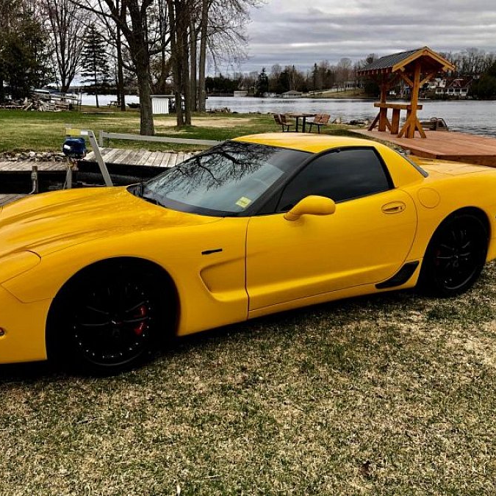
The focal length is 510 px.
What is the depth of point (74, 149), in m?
5.848
